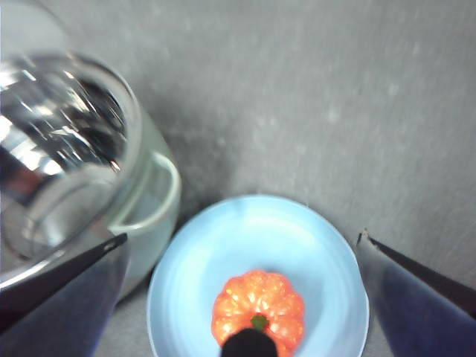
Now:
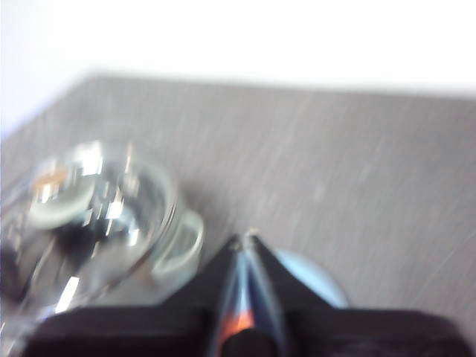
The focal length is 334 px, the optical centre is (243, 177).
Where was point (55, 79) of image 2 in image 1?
out of view
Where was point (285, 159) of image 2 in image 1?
[290, 67]
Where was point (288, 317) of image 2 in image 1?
on the gripper
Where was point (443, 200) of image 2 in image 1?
out of view
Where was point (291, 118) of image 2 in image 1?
[299, 7]
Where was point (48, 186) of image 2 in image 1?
out of view
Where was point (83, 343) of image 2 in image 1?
on the gripper
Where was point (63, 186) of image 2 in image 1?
out of view
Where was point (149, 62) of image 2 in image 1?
out of view
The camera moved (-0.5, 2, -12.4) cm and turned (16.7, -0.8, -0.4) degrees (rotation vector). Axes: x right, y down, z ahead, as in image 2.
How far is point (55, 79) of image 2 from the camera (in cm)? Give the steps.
In image 1: out of view, so can't triangulate
Depth ≈ 105.6 cm
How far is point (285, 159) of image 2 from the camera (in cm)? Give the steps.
In image 1: (290, 67)
Lens distortion: small
Corrected for the turn = (290, 67) rotated by (-16.7, 0.8, 0.4) degrees = (293, 168)
Shift in y = 168 − 159 = 9 px, too small to triangulate
Depth ≈ 61.7 cm
